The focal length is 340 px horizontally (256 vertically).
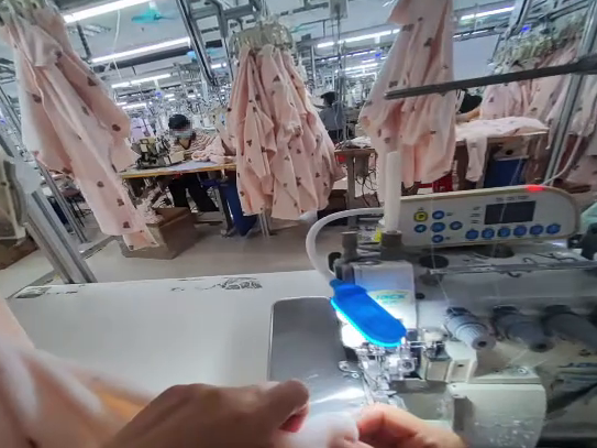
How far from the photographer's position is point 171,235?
222.1 centimetres

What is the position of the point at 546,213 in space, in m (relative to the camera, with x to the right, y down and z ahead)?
(0.211, -0.009, 0.341)

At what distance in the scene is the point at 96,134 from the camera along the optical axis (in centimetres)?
116.2

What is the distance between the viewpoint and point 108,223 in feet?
4.510

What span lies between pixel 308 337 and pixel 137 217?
1.301 m

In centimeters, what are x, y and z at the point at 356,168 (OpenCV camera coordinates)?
(36.3, -48.2, 243.5)

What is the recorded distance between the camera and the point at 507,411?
29.4cm

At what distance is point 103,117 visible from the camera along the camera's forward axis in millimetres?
1203

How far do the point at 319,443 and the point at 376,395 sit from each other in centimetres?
12.5

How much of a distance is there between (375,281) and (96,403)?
0.230m

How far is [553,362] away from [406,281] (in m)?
0.154

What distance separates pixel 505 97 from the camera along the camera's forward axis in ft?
8.701

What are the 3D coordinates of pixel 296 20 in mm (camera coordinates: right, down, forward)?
(-54, -2122, 2956)

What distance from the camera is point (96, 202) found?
1301mm

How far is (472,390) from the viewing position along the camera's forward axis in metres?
0.292

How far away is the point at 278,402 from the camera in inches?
6.61

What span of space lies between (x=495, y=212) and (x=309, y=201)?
1.807 meters
